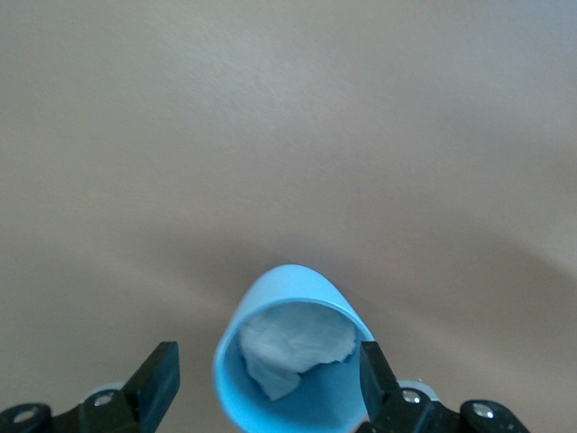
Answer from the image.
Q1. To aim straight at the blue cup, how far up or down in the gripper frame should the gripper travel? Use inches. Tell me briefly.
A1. Just 1.9 in down.

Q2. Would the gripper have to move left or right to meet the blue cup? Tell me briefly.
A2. Looks like right.

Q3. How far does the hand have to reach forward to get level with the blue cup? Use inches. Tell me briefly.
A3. 1.4 in from the fingertips.

